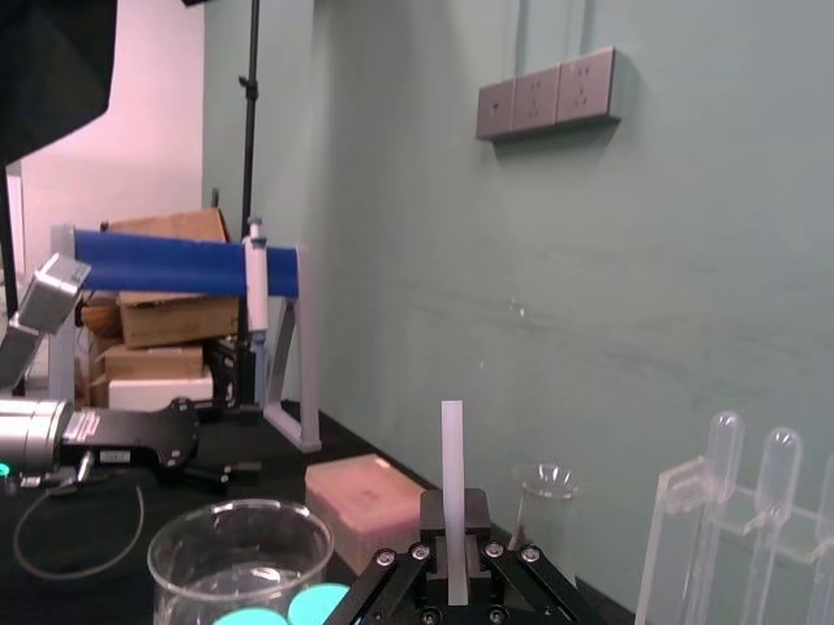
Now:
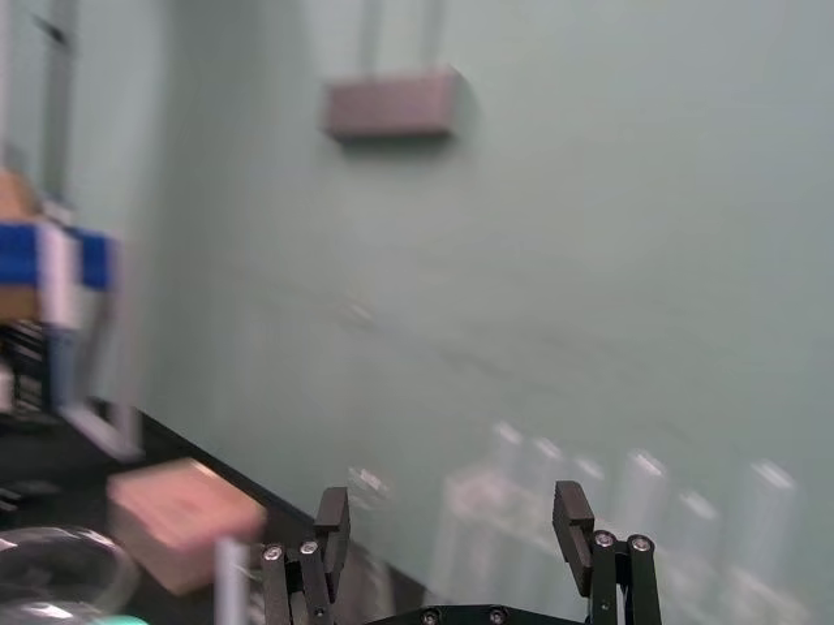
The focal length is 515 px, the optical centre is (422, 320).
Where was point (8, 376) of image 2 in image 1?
[212, 380]
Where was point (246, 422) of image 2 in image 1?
[410, 425]
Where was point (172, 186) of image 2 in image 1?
[338, 207]
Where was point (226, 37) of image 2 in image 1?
[381, 62]
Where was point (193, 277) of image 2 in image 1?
[358, 289]
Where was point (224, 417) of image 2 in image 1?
[389, 420]
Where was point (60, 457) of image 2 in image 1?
[257, 448]
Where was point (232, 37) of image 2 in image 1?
[387, 61]
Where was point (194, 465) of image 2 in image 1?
[376, 460]
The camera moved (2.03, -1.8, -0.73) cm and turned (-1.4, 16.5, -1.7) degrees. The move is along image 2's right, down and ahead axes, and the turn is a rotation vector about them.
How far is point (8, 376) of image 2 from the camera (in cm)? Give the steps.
Match in image 1: (212, 380)
Lens distortion: small
Corrected for the turn = (212, 380) rotated by (1.4, -16.5, 1.7) degrees = (9, 367)
Disparity in y = 367 - 376 = -9 px, too small to triangulate
Depth by eye ≈ 154.8 cm
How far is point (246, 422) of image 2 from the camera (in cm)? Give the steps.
Match in image 1: (410, 425)
Lens distortion: small
Corrected for the turn = (410, 425) rotated by (1.4, -16.5, 1.7) degrees = (254, 414)
Disparity in x = 254 - 246 = 8 px, too small to triangulate
Depth by eye ≈ 109.7 cm
